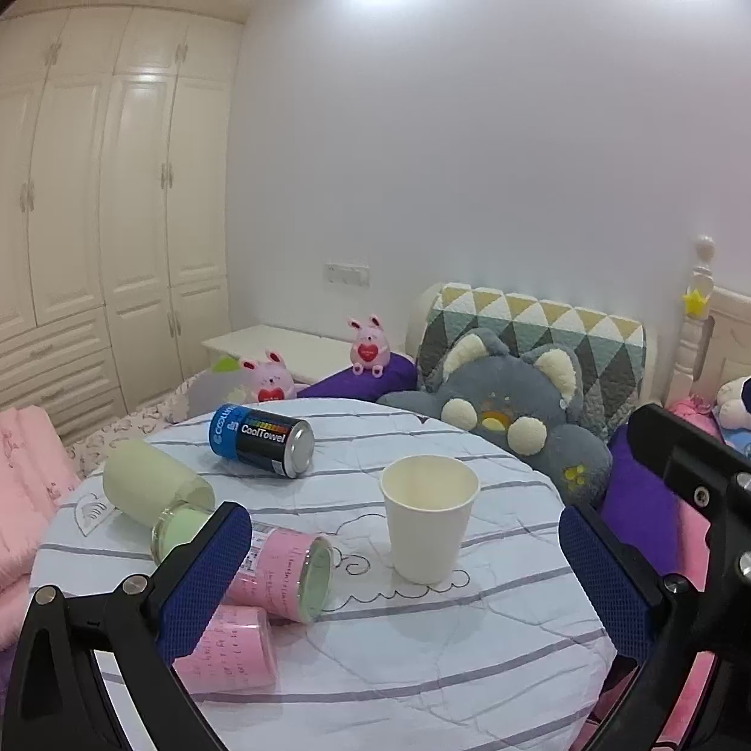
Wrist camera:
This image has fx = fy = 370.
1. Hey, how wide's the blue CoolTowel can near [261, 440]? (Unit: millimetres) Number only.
64
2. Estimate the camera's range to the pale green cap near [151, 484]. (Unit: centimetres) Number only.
26.8
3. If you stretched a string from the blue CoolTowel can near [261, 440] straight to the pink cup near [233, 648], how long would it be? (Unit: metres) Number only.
0.237
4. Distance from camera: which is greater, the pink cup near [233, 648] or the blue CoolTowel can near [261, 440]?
blue CoolTowel can
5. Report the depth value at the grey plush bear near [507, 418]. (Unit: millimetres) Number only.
880
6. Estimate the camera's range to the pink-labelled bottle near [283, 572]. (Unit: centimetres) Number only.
21.0
